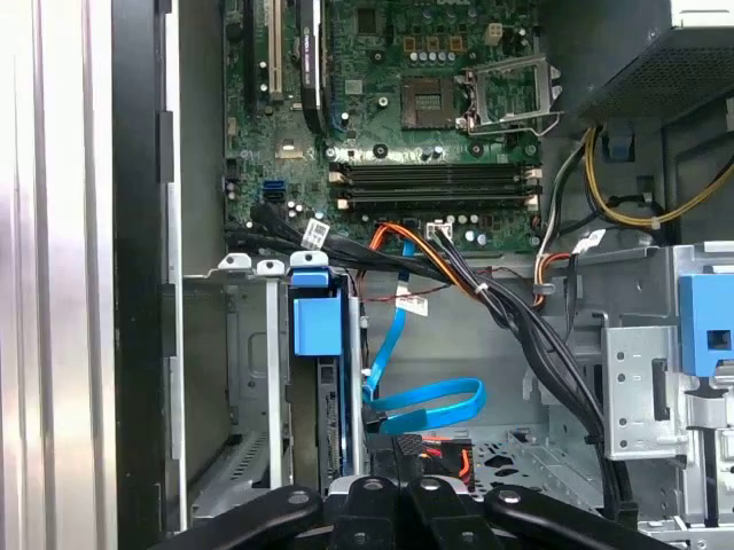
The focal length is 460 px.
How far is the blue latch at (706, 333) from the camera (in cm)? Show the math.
True size ≈ 4.5 cm
Edges: (706, 275), (706, 376)
Size in pixels = 376 − 275 = 101 px
Distance from the camera = focal length × true size / size in pixels = 460 × 4.5 / 101 = 20.5 cm
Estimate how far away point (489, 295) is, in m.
0.293
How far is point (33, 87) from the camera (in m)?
0.370
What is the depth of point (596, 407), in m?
0.241
